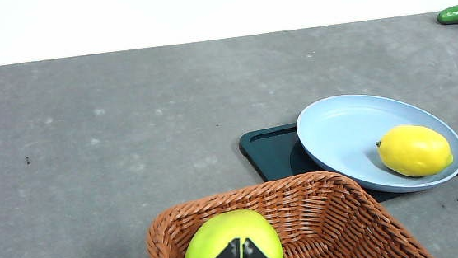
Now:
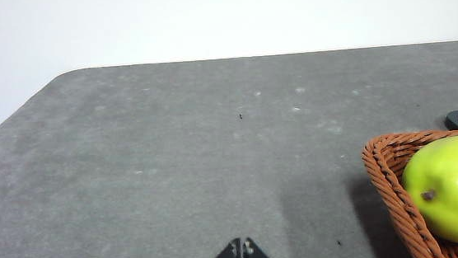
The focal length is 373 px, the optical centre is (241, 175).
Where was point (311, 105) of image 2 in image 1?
[112, 133]
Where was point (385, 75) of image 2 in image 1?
[188, 85]
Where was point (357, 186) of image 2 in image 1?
hidden
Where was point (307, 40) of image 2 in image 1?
[105, 40]
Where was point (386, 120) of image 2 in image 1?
[188, 149]
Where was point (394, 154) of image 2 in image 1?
[181, 227]
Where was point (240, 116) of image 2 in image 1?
[28, 160]
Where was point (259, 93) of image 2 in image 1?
[50, 120]
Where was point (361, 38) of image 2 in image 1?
[163, 35]
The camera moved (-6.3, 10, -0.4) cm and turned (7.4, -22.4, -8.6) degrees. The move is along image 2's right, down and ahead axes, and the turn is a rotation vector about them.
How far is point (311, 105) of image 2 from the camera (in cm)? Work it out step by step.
Same point in image 1: (112, 133)
Lens distortion: small
With the camera's turn undone = (112, 133) rotated by (-7.4, 22.4, 8.6) degrees = (266, 176)
Disparity in y = 176 - 105 = 71 px
Pixels from centre = 176 - 175 = 1 px
Depth = (focal length * move down - pixels from centre * move ahead) / disparity = (373 * 10 - 1 * (-0.4)) / 71 = (3730 - (-0.4)) / 71 = 3730.4 / 71 = 52.5 cm
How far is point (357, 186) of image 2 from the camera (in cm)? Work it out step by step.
Same point in image 1: hidden, so can't triangulate
Estimated depth ~ 35.8 cm
